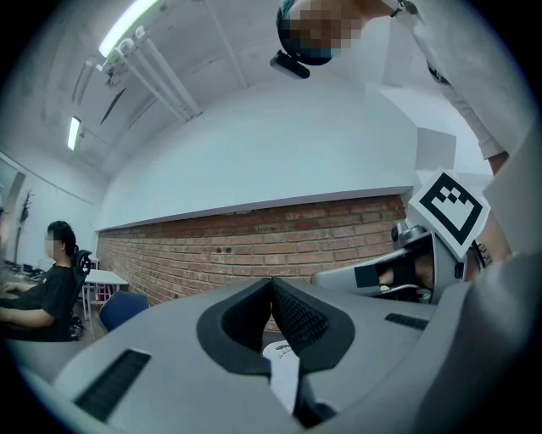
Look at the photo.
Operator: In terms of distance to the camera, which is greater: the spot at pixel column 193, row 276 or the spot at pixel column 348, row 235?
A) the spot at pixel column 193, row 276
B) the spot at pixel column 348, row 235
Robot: A
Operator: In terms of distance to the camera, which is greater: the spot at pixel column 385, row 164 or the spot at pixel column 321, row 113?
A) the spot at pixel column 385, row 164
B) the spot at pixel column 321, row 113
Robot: B
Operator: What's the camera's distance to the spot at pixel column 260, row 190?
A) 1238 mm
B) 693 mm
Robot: B
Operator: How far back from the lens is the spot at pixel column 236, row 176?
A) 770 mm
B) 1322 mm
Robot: A
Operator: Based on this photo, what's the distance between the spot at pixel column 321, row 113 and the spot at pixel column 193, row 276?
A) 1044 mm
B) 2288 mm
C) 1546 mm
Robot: C
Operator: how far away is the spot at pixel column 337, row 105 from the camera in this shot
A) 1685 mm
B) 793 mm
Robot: B
